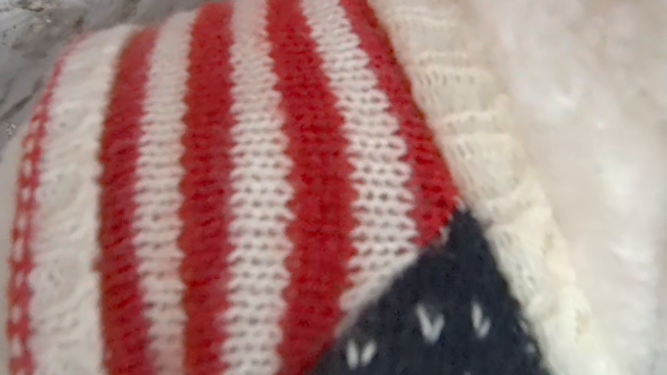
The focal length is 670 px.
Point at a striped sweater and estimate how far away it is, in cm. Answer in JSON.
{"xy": [293, 325], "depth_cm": 8.7}
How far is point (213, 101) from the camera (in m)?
0.102
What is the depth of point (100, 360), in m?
0.090
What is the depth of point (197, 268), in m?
0.091
